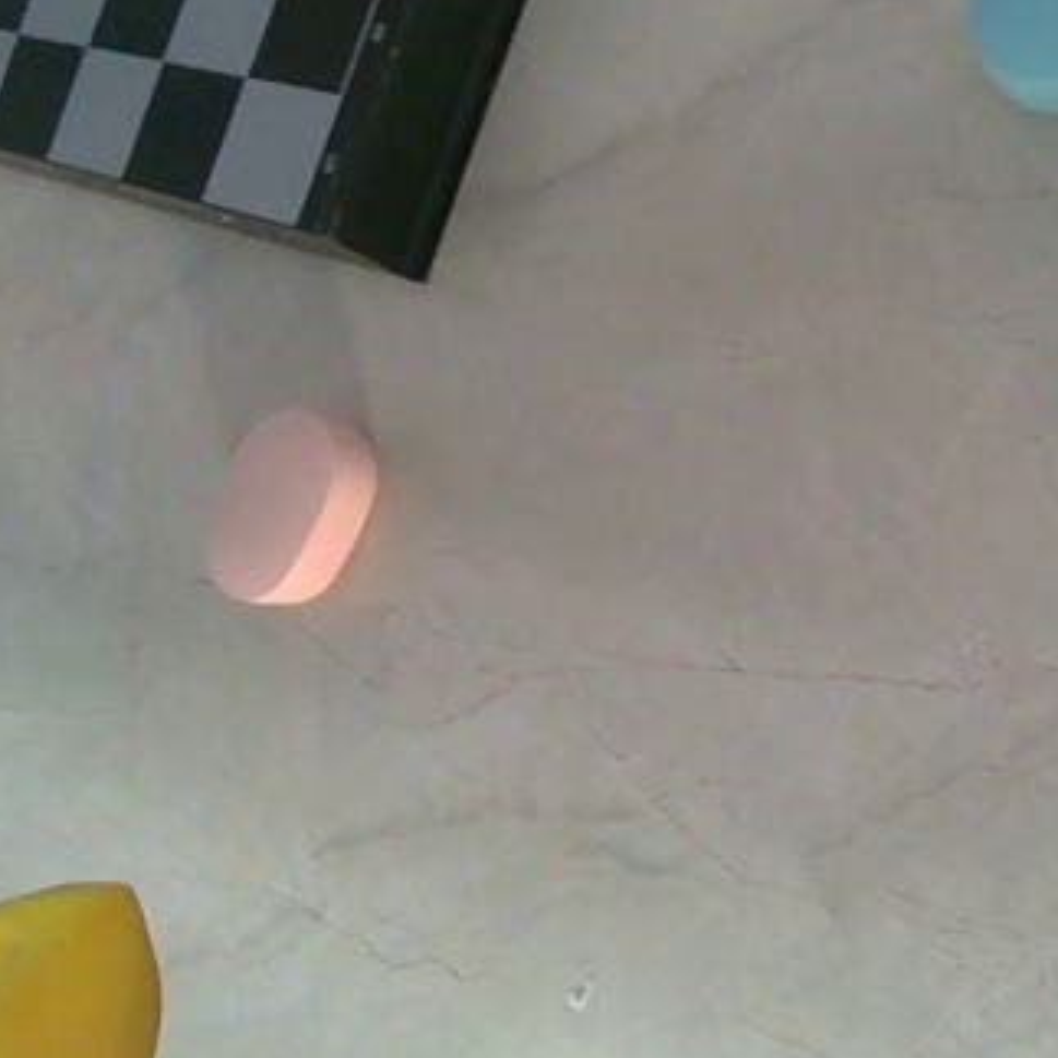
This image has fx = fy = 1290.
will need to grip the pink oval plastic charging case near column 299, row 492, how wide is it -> about 43 millimetres
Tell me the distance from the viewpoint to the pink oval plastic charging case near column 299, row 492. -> about 369 millimetres
